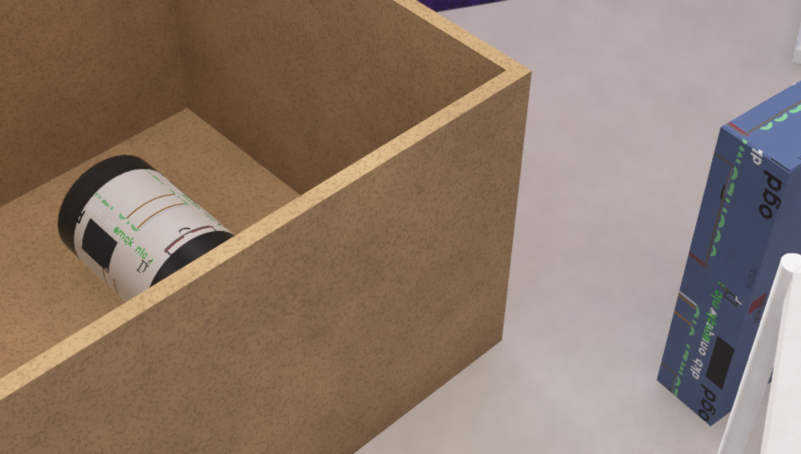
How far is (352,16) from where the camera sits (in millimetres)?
580

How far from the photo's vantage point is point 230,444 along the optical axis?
503mm

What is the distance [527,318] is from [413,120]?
0.13 metres

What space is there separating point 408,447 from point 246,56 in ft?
0.75

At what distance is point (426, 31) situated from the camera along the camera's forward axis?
543 mm

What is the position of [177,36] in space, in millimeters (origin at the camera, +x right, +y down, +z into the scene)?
(-128, -109, 720)

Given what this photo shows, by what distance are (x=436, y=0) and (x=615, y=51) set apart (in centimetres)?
43.8

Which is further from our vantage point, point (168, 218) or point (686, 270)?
point (168, 218)

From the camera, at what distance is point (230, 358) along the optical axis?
0.47m

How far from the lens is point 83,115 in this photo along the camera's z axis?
2.302ft

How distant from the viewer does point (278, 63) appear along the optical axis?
0.65 metres

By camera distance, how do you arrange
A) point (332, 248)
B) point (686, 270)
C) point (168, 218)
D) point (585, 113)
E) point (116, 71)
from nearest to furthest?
point (332, 248) → point (686, 270) → point (168, 218) → point (116, 71) → point (585, 113)

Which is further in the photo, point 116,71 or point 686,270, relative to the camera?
point 116,71

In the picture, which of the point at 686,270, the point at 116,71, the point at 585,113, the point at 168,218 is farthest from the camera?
the point at 585,113

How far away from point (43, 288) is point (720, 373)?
0.34m

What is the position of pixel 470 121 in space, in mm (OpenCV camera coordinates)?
(28, -42, 503)

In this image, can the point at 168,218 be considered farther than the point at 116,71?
No

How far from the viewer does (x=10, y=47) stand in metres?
0.64

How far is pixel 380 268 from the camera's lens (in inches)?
20.20

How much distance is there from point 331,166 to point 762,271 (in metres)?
0.24

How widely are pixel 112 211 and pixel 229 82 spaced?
0.12 meters

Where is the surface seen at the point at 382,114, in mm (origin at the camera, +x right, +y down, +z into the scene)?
(-9, -54, 602)

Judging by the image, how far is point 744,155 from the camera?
1.640 feet
